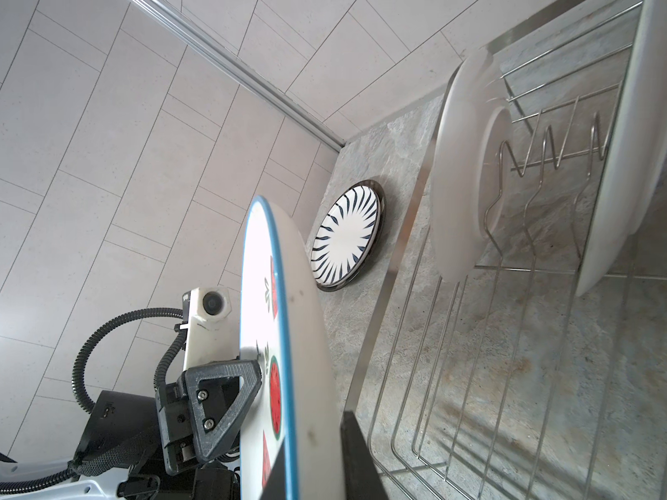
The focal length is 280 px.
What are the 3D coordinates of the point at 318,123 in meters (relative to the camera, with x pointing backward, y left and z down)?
(-0.812, 0.048, -0.329)

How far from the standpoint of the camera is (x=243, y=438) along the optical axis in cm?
21.4

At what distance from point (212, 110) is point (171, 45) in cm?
14.6

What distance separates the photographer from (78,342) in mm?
570

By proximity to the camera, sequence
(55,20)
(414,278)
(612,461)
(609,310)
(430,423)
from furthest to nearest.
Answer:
1. (55,20)
2. (414,278)
3. (430,423)
4. (609,310)
5. (612,461)

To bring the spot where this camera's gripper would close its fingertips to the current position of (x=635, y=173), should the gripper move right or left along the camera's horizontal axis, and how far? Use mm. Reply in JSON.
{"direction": "right", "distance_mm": 141}

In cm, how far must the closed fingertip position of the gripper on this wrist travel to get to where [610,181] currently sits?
15.9

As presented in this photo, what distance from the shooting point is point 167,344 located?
653 millimetres

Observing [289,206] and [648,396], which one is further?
[289,206]

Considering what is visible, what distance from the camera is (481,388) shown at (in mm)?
283

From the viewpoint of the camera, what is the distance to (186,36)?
0.657 meters

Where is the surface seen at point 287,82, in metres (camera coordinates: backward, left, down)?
(-0.717, 0.119, -0.384)

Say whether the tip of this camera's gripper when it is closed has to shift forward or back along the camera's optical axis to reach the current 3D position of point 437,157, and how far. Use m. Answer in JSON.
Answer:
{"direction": "forward", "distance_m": 0.108}

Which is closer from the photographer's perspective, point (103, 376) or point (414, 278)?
point (414, 278)

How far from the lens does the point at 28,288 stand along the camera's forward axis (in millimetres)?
532

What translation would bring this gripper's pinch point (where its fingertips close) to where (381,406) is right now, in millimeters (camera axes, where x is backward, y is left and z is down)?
(-276, -70, 138)

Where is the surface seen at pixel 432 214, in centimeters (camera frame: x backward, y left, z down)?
(-20.7, -6.9, -2.2)

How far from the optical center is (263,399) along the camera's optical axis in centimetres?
17.8

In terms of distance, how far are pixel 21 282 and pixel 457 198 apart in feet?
2.603

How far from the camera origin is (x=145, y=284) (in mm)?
633

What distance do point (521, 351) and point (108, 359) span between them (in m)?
0.777

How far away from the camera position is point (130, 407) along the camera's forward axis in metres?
0.247

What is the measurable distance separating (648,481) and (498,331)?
128mm

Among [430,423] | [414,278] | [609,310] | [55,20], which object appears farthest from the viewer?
[55,20]

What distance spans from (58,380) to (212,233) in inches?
17.37

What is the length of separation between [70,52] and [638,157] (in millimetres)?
867

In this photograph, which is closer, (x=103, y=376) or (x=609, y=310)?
(x=609, y=310)
